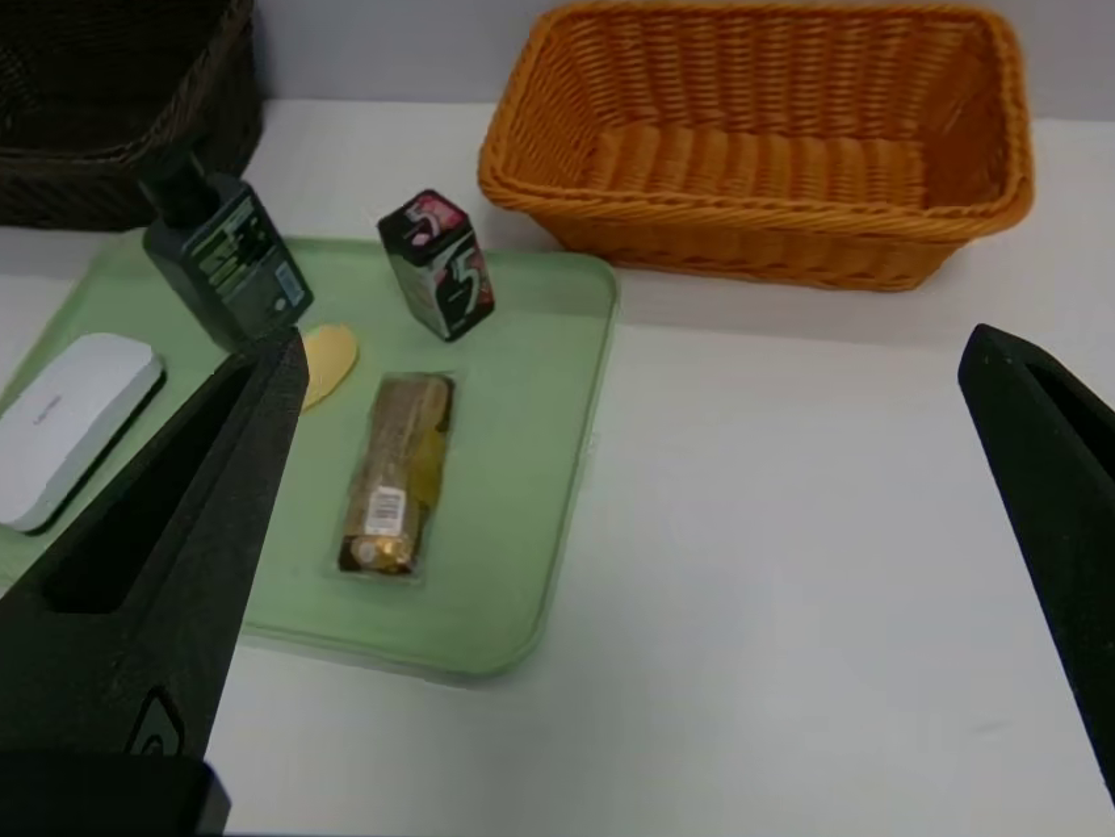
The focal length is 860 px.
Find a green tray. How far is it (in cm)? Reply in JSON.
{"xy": [453, 623], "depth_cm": 41.8}
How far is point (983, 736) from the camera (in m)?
0.358
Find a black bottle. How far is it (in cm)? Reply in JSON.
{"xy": [214, 245], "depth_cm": 46.8}
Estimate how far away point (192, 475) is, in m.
0.090
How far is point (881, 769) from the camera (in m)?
0.356
